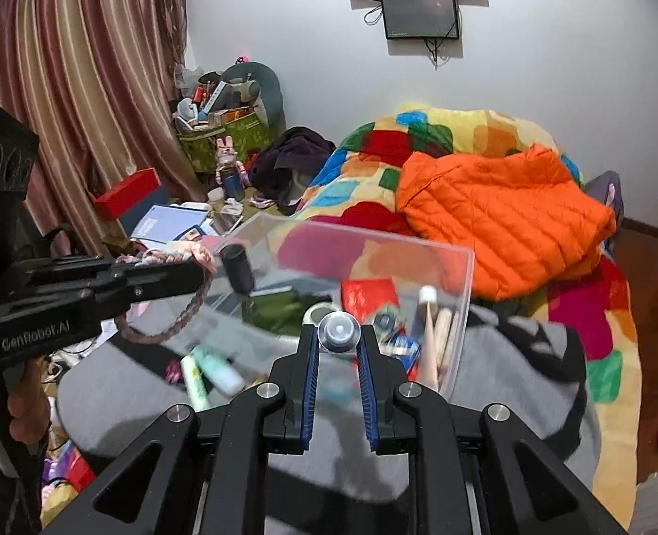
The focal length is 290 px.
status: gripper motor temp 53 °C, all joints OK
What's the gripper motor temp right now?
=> The gripper motor is at 53 °C.
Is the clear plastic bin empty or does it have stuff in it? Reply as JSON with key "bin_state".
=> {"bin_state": "has items in it"}
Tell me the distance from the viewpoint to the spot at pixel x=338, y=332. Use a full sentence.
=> The estimated depth of the spot at pixel x=338, y=332 from the camera is 4.5 in.
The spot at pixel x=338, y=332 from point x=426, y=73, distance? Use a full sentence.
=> The real-world distance between the spot at pixel x=338, y=332 and point x=426, y=73 is approximately 66.3 in.
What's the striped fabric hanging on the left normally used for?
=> Covering a window
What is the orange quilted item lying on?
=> It's lying on the colorful patchwork-style blanket.
